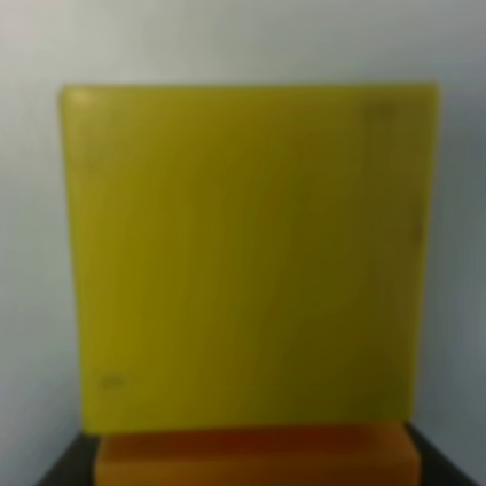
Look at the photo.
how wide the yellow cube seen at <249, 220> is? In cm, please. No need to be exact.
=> 4 cm
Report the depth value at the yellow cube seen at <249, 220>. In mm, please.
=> 80 mm
